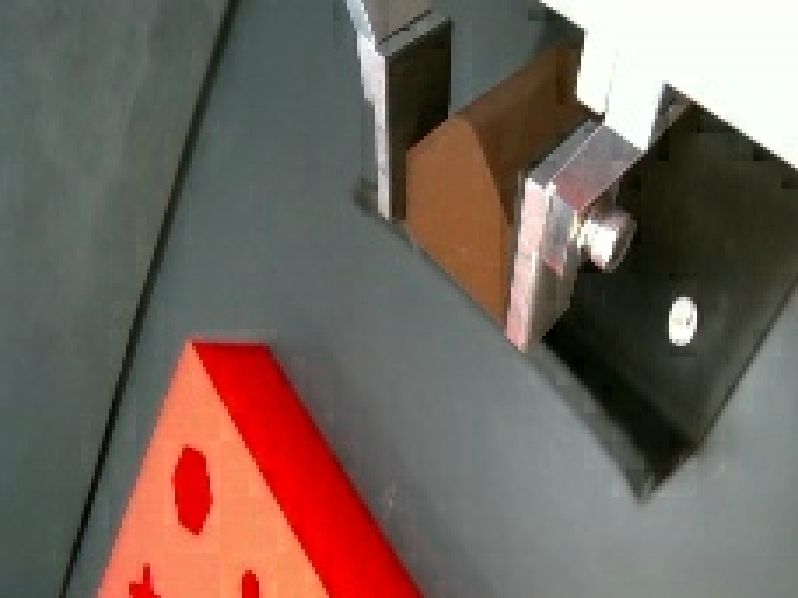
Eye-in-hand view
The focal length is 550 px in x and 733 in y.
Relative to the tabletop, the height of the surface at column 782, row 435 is 0.0 inches.
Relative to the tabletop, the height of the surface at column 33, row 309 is 2.1 inches.
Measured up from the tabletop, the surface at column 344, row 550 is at 1.1 inches.
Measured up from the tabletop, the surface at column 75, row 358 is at 1.2 inches.
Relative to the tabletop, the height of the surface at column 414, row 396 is 0.0 inches.
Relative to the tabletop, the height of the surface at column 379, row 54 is 4.5 inches.
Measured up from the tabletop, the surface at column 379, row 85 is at 4.4 inches.
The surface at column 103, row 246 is 1.2 inches above the tabletop.
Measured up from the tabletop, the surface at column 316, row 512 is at 1.2 inches.
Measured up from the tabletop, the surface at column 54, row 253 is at 2.0 inches.
